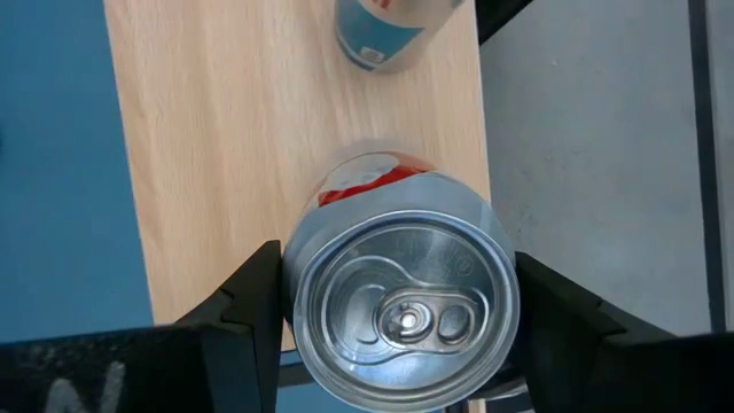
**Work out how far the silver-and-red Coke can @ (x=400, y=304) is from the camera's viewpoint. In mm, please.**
84 millimetres

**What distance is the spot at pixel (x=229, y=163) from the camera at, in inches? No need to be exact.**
8 inches

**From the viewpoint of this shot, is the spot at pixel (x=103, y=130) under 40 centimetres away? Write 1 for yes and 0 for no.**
1

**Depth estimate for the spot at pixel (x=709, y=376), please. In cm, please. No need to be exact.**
5 centimetres

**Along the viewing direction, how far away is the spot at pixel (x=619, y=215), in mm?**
1301 millimetres

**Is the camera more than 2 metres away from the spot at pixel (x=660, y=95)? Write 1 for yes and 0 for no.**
0

